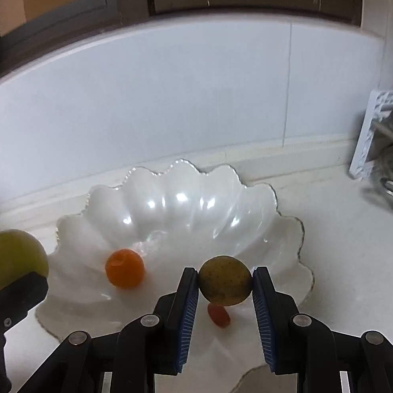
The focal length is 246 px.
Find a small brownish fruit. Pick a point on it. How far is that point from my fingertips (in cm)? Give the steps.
Where the fingertips would meet: pixel (227, 275), depth ≈ 12.9 cm
Small brownish fruit: pixel (225, 280), depth ≈ 11.3 cm
Ahead = object depth − fingertip depth = 11.3 − 12.9 = -1.6 cm
Right of the fingertips ≈ -0.1 cm
Down from the fingertips ≈ -0.2 cm
Distance = √(ahead² + right² + down²) = √((-1.6)² + (-0.1)² + (-0.2)²) = 1.6 cm
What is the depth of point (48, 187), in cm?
31.9
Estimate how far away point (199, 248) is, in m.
0.299
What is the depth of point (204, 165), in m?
0.359
